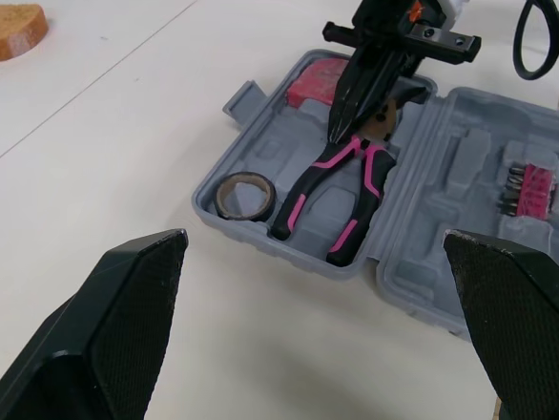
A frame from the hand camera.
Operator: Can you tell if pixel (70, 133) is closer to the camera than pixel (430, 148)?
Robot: No.
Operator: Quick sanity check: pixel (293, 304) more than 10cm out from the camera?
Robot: Yes.
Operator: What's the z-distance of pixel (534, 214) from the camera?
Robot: Looks like 23cm.
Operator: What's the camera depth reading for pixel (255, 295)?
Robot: 23cm, roughly.
